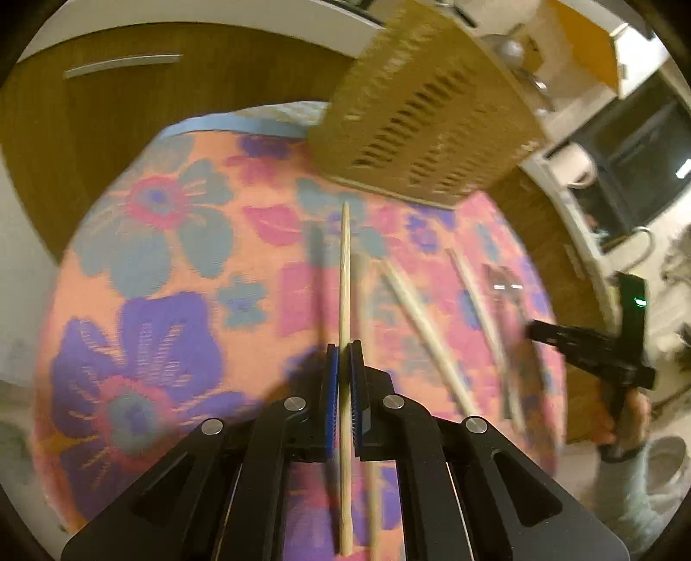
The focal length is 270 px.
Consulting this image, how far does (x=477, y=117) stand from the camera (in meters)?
0.140

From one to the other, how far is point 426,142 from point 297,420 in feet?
0.616

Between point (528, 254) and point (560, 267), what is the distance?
158mm

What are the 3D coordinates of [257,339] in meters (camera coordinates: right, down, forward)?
(-0.041, 0.025, 0.117)

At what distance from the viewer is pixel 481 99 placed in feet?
0.407

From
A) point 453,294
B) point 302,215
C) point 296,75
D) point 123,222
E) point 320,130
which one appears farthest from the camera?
point 296,75

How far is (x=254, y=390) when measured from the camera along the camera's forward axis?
4.21 inches

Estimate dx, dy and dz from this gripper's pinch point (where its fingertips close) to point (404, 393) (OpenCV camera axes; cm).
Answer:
(3.6, 2.9, 1.7)

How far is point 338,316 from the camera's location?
146mm

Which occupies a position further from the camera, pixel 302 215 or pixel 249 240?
pixel 302 215

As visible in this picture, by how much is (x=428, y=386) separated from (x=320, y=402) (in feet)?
0.343

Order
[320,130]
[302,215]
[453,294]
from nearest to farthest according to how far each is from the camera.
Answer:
[302,215] < [320,130] < [453,294]

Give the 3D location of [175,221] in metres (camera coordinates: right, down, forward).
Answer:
(-0.088, -0.034, 0.114)

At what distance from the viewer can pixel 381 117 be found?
142mm

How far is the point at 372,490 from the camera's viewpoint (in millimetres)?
111

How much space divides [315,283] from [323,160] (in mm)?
98

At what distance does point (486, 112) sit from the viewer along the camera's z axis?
0.444ft

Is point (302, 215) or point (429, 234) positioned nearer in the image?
point (302, 215)

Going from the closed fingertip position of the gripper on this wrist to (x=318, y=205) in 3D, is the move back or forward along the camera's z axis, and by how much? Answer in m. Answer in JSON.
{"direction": "forward", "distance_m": 0.041}

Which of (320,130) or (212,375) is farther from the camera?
(320,130)

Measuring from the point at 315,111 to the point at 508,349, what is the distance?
0.319m

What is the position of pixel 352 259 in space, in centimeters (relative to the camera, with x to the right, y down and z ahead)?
(0.5, -1.8, 16.8)

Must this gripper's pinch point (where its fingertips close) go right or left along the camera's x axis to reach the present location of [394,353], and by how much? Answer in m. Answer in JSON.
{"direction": "right", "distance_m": 0.030}

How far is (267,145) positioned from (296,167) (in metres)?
0.029

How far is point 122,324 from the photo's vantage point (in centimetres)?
8.4

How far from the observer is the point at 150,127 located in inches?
8.39

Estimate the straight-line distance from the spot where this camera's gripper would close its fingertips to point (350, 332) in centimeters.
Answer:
1.8
